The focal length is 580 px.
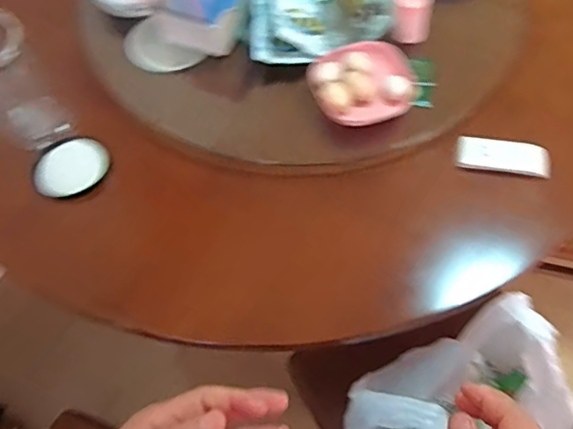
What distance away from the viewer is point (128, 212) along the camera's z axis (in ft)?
2.963

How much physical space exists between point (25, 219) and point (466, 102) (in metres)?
0.683

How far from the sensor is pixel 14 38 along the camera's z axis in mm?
831

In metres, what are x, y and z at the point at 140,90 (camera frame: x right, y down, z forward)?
(-0.229, -0.202, 1.014)

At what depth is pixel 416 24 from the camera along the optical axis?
910 mm

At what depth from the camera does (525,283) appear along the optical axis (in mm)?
1523

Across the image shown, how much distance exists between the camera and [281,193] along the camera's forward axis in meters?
0.906

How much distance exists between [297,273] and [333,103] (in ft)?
0.920

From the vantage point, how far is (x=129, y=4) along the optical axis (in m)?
1.006

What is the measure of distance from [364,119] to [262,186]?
185mm

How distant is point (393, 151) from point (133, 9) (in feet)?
1.592

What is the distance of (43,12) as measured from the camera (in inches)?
52.00

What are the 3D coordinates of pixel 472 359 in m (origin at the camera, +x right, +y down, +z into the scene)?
(0.301, 0.236, 0.893)

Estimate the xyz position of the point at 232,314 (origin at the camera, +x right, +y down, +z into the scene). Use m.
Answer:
(-0.080, 0.162, 0.966)

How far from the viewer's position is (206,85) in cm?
99.3

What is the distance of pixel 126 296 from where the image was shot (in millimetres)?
929

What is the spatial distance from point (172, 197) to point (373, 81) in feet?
1.147

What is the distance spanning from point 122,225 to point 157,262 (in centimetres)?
7.3
